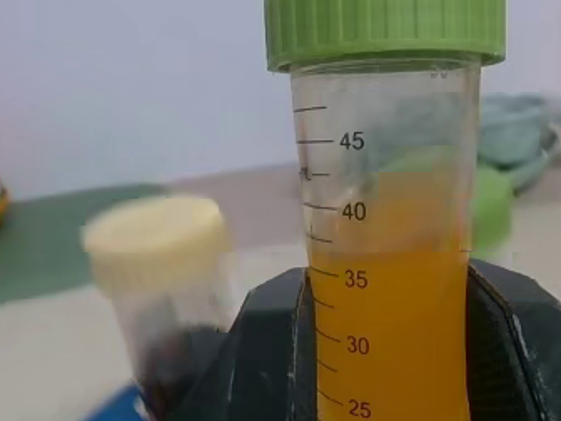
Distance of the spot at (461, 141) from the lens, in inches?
3.5 inches
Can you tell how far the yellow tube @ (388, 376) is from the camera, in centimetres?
9.1 centimetres
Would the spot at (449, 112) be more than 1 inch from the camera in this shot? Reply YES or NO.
YES
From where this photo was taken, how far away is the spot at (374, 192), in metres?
0.087 metres
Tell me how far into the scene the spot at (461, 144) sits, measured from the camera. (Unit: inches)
3.5 inches
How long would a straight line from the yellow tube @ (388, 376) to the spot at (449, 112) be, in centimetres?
3.7 centimetres
